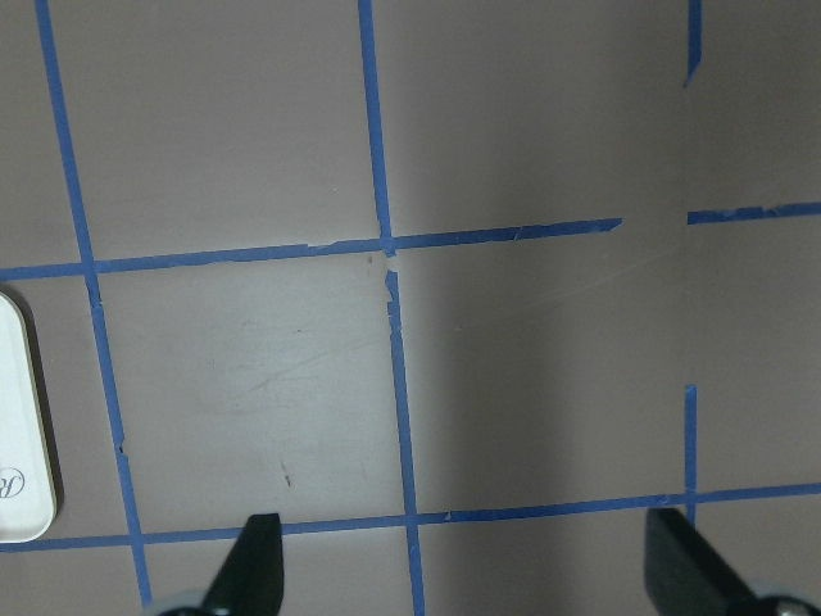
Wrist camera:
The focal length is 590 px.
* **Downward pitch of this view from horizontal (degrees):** 80 degrees
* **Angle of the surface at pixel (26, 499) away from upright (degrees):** 89 degrees
